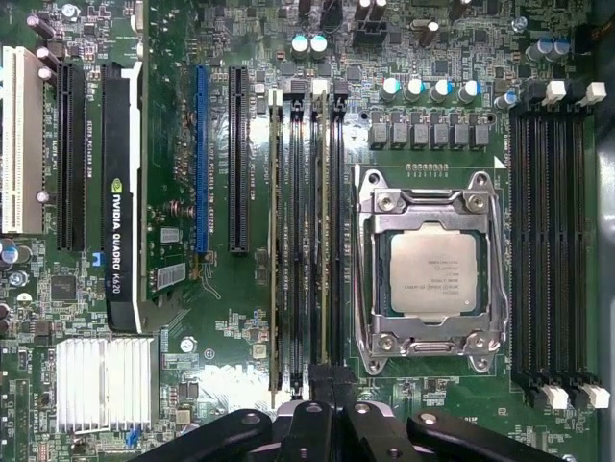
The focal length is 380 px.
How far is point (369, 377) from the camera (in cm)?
19.2
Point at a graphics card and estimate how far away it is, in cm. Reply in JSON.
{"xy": [123, 192], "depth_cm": 12.0}
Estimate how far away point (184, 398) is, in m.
0.188
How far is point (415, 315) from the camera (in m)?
0.188
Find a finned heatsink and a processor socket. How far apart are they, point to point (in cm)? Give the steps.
Finned heatsink: pixel (103, 383), depth ≈ 17.7 cm
Processor socket: pixel (430, 273), depth ≈ 18.7 cm
Difference across the image ≈ 16.4 cm
Depth difference = 18.7 - 17.7 = 1.0 cm
Total distance = √(difference across the image² + depth difference²) = √(16.4² + 1.0²) = 16.4 cm
